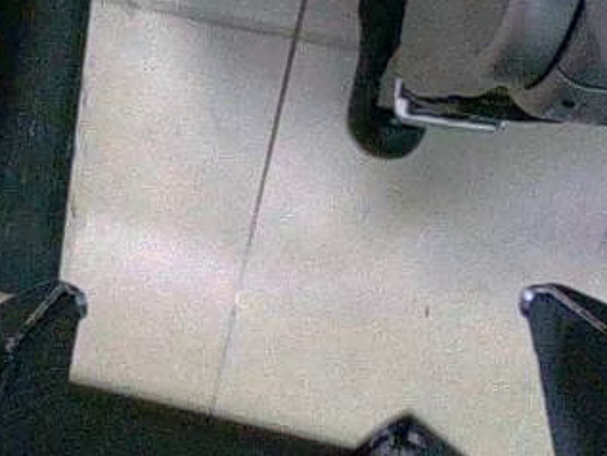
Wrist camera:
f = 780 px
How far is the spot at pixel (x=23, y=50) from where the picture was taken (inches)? 22.1in
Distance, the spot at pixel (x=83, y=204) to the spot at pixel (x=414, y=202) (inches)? 10.5in
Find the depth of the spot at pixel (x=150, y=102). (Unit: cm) 59.4cm
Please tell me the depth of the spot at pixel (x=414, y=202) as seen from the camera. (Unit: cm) 63.3cm
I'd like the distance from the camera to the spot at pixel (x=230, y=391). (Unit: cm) 68.5cm
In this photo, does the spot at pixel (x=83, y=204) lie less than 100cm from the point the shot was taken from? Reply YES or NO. YES
